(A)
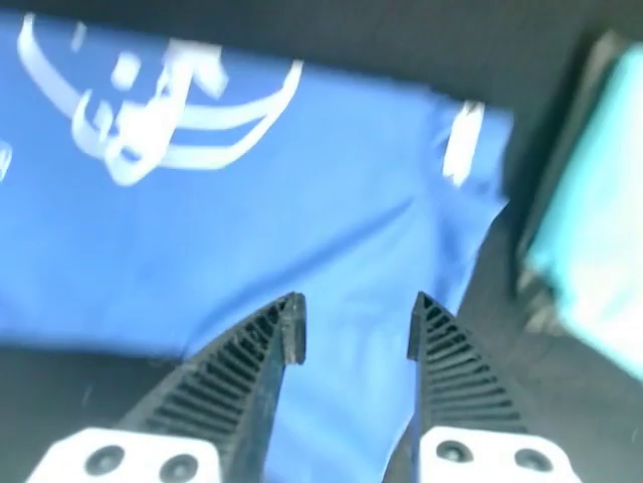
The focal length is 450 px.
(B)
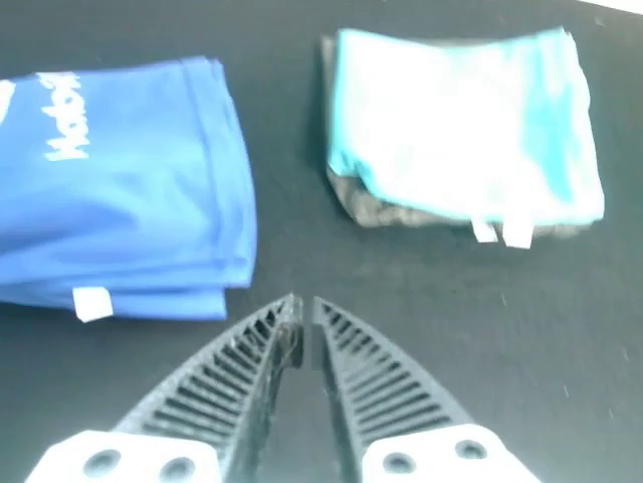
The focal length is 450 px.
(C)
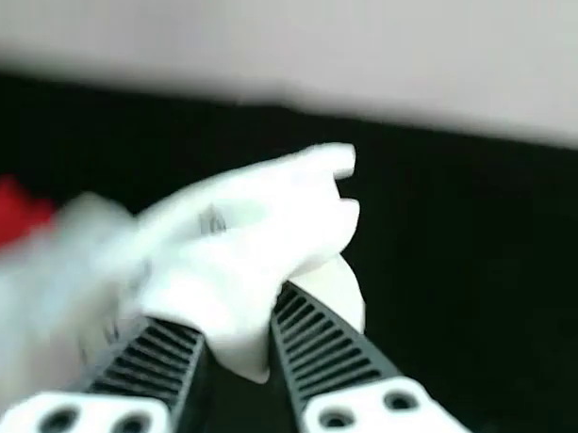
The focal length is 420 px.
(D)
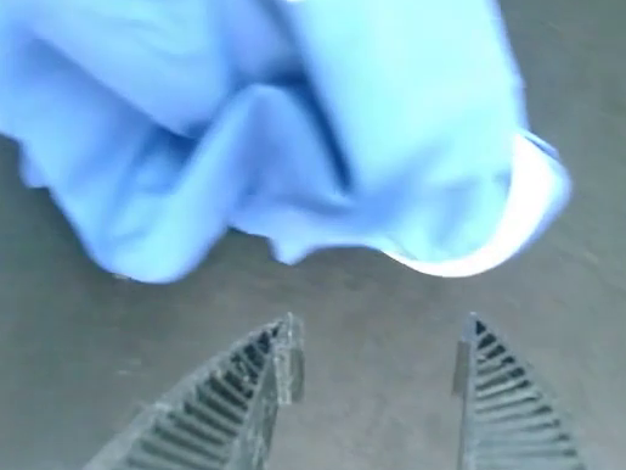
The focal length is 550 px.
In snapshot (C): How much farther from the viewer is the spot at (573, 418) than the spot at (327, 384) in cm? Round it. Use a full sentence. The distance from the camera to the spot at (573, 418) exceeds that to the spot at (327, 384) by 20 cm.
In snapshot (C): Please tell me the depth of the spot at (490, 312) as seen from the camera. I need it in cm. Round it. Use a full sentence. The spot at (490, 312) has a depth from the camera of 36 cm.
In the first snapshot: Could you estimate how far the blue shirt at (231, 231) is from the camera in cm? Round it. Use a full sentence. The camera sees the blue shirt at (231, 231) at a depth of 25 cm.
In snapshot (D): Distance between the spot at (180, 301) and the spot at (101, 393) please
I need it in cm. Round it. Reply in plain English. Straight-line distance, the spot at (180, 301) to the spot at (101, 393): 4 cm.
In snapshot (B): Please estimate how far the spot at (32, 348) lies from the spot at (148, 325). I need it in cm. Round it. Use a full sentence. The distance from the spot at (32, 348) to the spot at (148, 325) is 6 cm.
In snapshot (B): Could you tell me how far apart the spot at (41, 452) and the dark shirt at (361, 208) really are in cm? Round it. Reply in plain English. Straight-line distance, the spot at (41, 452) to the dark shirt at (361, 208): 21 cm.
